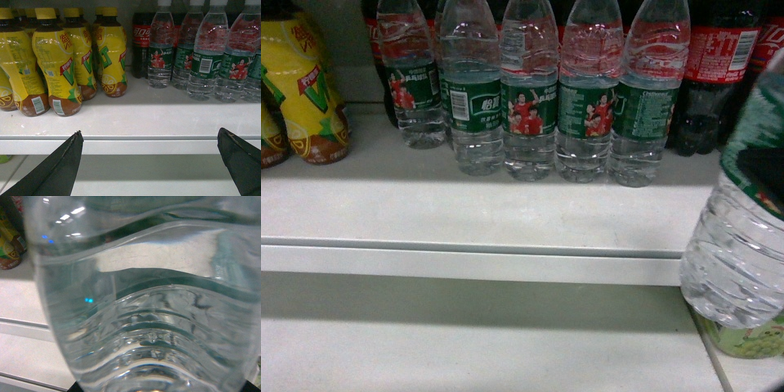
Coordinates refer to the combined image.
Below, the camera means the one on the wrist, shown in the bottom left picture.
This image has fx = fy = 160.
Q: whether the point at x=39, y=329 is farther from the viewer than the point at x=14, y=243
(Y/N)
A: N.
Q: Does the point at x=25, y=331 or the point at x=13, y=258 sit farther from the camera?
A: The point at x=13, y=258.
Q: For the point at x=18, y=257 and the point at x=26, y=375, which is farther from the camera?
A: The point at x=26, y=375.
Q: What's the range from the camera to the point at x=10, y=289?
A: About 37.6cm.
